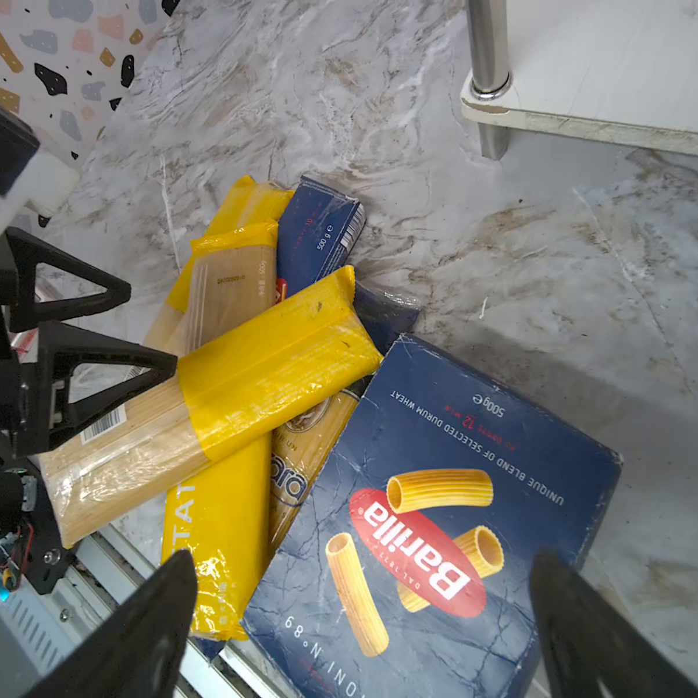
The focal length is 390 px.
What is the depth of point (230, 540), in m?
0.277
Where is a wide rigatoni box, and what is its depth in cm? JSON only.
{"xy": [459, 481], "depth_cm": 22.2}
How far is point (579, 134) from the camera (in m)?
0.274
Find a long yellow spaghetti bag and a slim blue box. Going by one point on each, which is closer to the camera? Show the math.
Long yellow spaghetti bag: at (273, 367), depth ≈ 29.3 cm
Slim blue box: at (323, 216), depth ≈ 35.7 cm
Depths: 29.3 < 35.7
Closer: long yellow spaghetti bag
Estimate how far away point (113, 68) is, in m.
0.631
